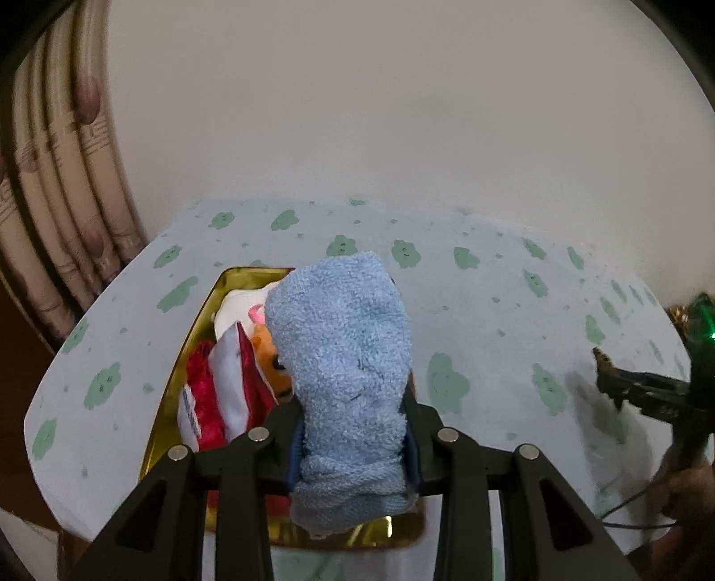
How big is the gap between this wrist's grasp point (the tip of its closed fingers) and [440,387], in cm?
13.9

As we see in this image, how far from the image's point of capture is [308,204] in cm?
49.0

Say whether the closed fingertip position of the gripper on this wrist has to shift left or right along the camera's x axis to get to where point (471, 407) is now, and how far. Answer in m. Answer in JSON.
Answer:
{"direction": "right", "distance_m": 0.107}

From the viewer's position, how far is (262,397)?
5.43 inches

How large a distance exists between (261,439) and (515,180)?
0.57 metres

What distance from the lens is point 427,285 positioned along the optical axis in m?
0.34

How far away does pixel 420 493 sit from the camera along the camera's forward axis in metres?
0.06

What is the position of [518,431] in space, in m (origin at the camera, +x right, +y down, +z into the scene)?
(0.152, 0.114, 0.199)

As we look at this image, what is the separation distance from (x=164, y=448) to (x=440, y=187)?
0.55 metres

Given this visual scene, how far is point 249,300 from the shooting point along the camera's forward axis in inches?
9.73

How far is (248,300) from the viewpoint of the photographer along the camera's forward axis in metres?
0.25

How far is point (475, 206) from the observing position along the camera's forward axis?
0.48 m

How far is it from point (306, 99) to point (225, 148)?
7.71 inches

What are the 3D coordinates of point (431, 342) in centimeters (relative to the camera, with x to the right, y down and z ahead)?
(8.2, 3.7, 27.5)

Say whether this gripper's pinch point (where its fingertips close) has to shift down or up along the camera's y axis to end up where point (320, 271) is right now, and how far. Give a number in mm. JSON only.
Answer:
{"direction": "up", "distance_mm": 49}

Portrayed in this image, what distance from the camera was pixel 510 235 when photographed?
45.7cm

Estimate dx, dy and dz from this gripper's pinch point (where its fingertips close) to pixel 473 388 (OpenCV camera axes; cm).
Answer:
(11.5, 4.2, 10.5)

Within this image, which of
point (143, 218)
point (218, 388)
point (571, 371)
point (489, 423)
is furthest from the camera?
point (143, 218)

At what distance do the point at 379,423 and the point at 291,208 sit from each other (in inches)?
18.62

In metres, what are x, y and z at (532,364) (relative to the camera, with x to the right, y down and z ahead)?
(0.200, 0.064, 0.254)

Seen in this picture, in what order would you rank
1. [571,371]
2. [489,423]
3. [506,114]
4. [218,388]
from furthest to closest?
[506,114]
[571,371]
[489,423]
[218,388]

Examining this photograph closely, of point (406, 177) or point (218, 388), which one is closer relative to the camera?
point (218, 388)

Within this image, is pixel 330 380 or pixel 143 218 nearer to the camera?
pixel 330 380

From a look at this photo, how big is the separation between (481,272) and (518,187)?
0.788 ft

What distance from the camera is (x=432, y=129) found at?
1.287 feet

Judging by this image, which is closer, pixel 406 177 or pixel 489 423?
pixel 489 423

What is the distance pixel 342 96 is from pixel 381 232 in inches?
10.03
